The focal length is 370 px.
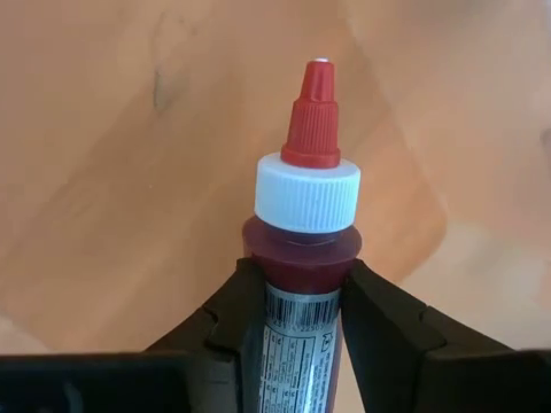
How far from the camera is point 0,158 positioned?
0.115m

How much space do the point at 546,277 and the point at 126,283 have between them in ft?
0.800

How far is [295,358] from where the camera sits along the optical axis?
0.318ft

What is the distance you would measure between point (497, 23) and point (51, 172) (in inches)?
7.34

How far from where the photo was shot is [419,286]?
0.197 m

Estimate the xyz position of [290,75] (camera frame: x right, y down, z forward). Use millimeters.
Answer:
(6, -48, 137)

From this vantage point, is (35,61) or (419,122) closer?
(35,61)

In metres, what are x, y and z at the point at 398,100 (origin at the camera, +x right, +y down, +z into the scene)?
(0.051, -0.044, 0.156)

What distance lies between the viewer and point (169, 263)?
146 mm

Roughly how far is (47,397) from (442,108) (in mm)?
172

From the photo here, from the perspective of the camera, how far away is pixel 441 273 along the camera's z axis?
0.200 m

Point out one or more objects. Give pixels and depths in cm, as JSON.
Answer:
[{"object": "red-tipped bottle", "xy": [304, 207], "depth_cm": 9.0}]

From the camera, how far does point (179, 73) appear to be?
125mm

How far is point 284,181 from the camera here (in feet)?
0.295

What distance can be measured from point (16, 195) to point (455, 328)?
0.432 feet

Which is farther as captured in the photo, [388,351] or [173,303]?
[173,303]

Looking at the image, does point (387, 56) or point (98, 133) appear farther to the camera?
point (387, 56)

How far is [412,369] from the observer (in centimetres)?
6.1
